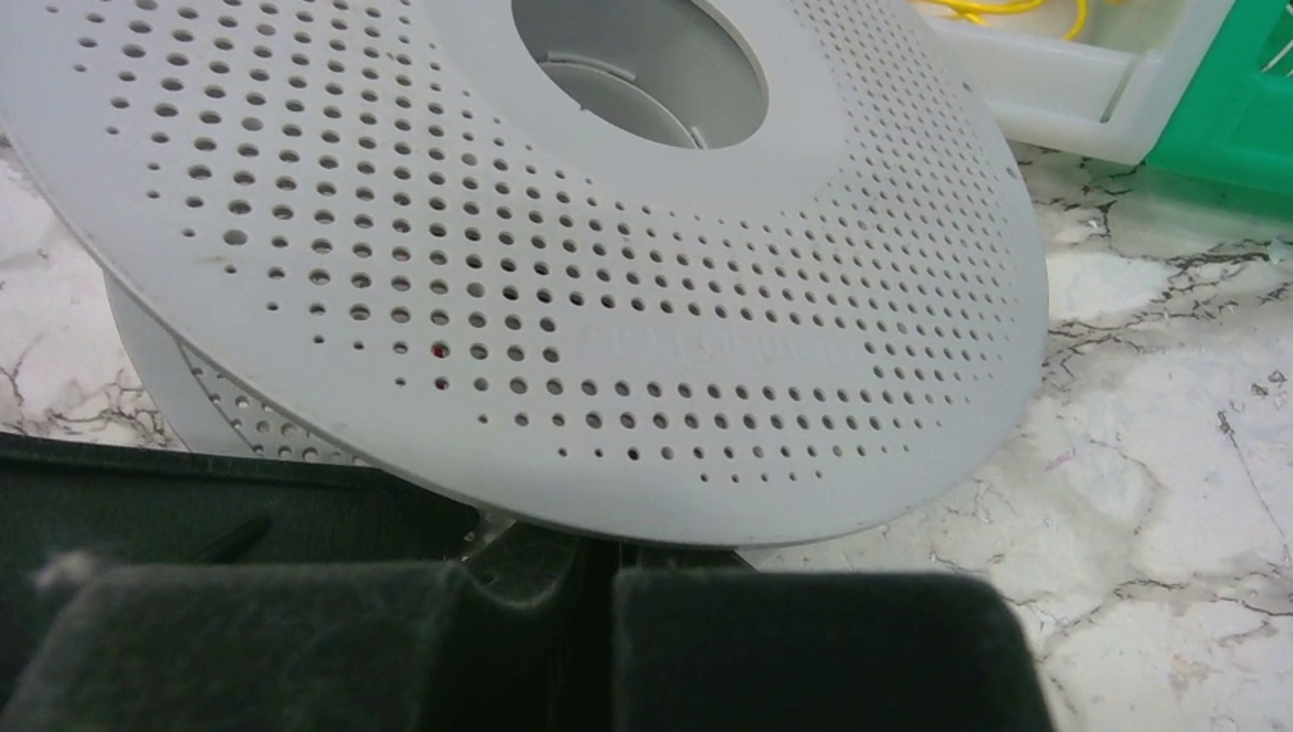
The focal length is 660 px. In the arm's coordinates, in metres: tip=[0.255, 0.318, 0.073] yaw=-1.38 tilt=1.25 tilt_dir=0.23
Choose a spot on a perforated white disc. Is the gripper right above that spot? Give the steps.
Perforated white disc: pixel (639, 296)
Spot straight below the gripper: (627, 454)
Error right in the image ≈ 0.011 m
Error up in the image ≈ 0.008 m
Image right, in the arm's axes = (cos(yaw), sin(yaw)) = (cos(-1.38), sin(-1.38)) = (0.190, -0.982)
Image up, in the arm's axes = (-sin(yaw), cos(yaw)) = (0.982, 0.190)
Move = error right · image right + error up · image up = 0.011 · (0.190, -0.982) + 0.008 · (0.982, 0.190) = (0.010, -0.009) m
New position = tip + move = (0.255, 0.318) + (0.010, -0.009) = (0.265, 0.309) m
Distance to move = √(0.010² + (-0.009)²) = 0.013 m
Lined up (within 0.02 m)? 0.013 < 0.02, so yes
